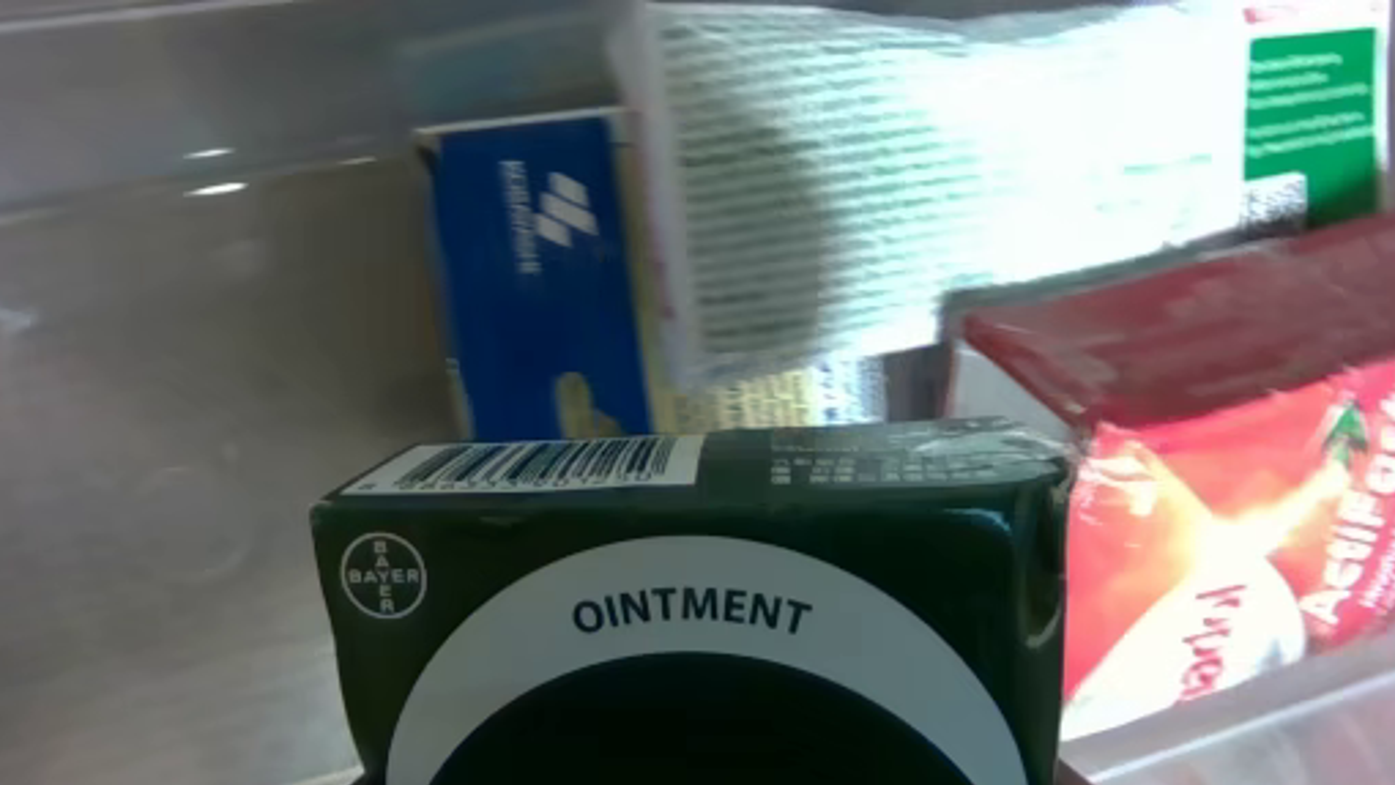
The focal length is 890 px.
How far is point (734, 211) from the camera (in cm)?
11.3
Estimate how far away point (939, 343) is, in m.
0.12
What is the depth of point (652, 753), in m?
0.07
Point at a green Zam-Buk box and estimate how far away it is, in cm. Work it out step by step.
Location: (701, 641)
Endpoints: (347, 704), (1058, 699)
Span in the image = √((1058 − 347)² + (704 − 699)²) = 711 px
True span ≈ 5.9 cm
Depth = focal length × true span / span in the image = 890 × 5.9 / 711 = 7.4 cm
